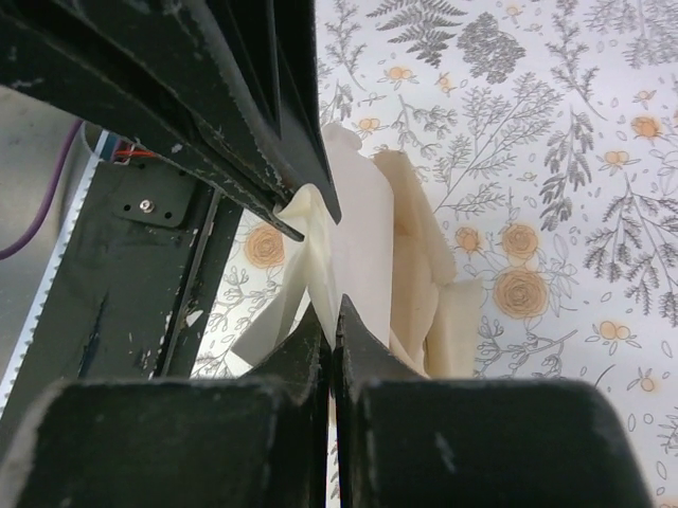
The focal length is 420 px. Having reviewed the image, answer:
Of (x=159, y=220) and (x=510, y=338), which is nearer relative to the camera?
(x=510, y=338)

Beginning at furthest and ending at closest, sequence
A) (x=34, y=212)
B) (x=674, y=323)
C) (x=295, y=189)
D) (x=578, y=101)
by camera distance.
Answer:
(x=34, y=212)
(x=578, y=101)
(x=674, y=323)
(x=295, y=189)

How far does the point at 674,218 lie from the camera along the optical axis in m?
0.31

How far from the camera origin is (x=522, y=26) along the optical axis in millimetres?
370

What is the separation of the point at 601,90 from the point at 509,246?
0.16m

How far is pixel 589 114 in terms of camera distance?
0.34m

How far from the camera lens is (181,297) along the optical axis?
13.61 inches

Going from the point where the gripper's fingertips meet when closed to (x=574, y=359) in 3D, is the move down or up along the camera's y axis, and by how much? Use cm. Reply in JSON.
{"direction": "down", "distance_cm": 5.7}

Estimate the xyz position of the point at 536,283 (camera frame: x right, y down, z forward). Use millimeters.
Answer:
(150, 21, 311)

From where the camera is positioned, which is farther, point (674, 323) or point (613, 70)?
point (613, 70)

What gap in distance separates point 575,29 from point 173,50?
1.363 feet

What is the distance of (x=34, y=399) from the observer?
1.083ft

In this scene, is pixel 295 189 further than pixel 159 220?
No

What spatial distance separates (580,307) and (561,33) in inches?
9.57

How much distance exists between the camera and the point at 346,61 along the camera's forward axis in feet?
1.25

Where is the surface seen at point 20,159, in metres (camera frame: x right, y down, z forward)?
(-0.304, -0.093, 0.395)

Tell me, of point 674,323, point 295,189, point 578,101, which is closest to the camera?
point 295,189

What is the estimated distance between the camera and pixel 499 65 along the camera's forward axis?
36.2 centimetres

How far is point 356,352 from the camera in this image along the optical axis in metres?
0.09

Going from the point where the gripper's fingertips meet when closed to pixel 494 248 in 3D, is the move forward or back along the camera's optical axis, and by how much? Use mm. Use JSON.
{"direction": "forward", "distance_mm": 172}

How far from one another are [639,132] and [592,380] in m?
0.20

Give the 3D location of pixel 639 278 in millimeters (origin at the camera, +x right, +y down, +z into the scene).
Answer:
(223, 17, 303)

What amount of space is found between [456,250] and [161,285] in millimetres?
242

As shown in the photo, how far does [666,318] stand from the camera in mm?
294

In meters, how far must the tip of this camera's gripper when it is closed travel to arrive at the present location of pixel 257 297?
0.20

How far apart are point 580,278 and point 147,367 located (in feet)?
1.12

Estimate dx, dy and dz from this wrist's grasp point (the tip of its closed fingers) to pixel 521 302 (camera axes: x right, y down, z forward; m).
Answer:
(0.140, 0.017, 0.160)
